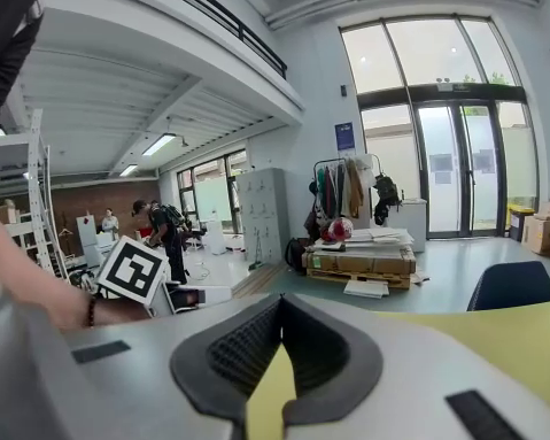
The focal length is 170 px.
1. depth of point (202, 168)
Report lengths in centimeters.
The distance from the camera to point (202, 168) is 488.6 cm.
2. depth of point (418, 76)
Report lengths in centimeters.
The distance from the camera to point (418, 76) is 185.1 cm.
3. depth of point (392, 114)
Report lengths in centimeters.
The distance from the camera to point (392, 114) is 231.9 cm.
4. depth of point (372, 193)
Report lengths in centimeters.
The distance from the camera to point (372, 193) is 271.8 cm.
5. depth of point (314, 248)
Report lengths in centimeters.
The distance from the camera to point (314, 248) is 206.4 cm.
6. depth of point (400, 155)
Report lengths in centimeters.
The distance from the camera to point (400, 155) is 241.3 cm.
